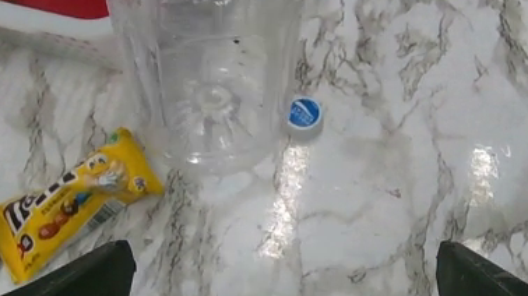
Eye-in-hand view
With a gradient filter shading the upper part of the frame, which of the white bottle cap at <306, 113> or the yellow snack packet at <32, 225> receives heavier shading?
the white bottle cap

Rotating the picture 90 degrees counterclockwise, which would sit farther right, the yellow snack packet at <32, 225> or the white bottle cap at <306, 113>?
the yellow snack packet

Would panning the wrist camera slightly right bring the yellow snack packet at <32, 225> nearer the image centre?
no

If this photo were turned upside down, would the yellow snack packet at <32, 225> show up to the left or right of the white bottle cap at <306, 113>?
right

